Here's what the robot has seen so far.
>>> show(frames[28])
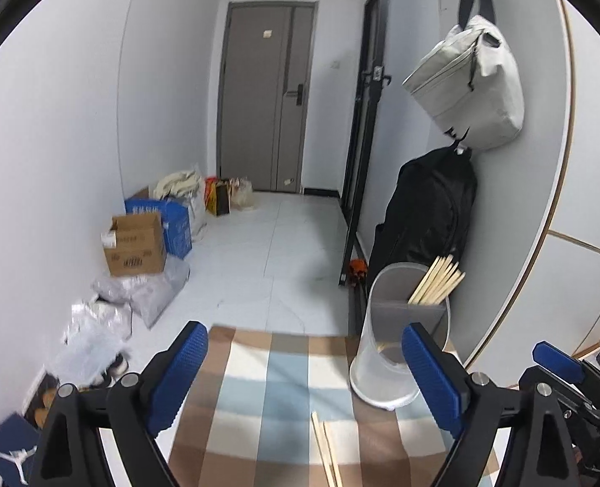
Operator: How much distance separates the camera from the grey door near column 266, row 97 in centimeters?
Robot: 212.8 centimetres
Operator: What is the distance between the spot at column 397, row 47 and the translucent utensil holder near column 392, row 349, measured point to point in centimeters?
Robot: 130.3 centimetres
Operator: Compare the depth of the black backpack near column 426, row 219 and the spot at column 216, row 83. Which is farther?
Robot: The spot at column 216, row 83
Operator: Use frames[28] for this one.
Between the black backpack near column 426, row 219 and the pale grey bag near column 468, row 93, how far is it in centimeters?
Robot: 26.8 centimetres
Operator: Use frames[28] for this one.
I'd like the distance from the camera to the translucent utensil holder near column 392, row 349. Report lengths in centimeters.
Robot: 27.3 centimetres
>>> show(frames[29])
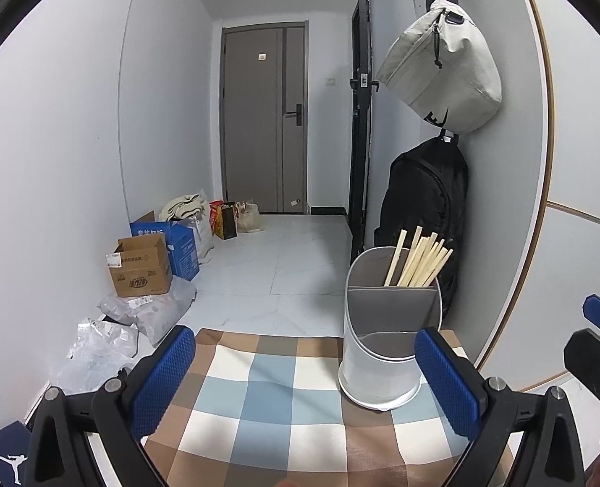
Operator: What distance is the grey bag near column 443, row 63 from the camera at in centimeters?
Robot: 30.8 centimetres
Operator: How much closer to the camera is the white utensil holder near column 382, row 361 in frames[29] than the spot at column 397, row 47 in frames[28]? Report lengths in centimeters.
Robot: 68.4 centimetres
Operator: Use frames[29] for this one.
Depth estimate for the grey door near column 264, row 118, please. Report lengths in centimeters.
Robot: 225.6 centimetres
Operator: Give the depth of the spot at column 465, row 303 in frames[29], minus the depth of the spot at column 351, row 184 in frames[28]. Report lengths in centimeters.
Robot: -170.6 centimetres
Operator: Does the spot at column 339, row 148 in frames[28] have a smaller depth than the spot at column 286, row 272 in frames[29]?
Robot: No
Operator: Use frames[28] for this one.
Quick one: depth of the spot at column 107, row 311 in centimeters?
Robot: 79.0 centimetres
